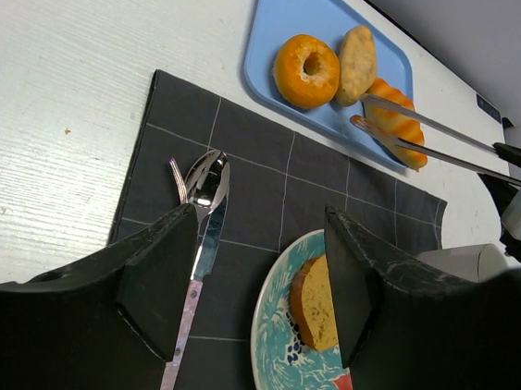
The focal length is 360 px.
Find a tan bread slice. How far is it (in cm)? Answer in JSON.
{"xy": [311, 301], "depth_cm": 34.7}
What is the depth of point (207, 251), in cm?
33.1
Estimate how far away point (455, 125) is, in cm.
69.2
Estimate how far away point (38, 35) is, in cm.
29.4
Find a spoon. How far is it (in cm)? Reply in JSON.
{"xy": [208, 176], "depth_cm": 32.9}
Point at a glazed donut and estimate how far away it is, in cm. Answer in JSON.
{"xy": [304, 66], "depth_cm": 44.1}
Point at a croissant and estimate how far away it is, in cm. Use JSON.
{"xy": [400, 126], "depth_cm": 49.6}
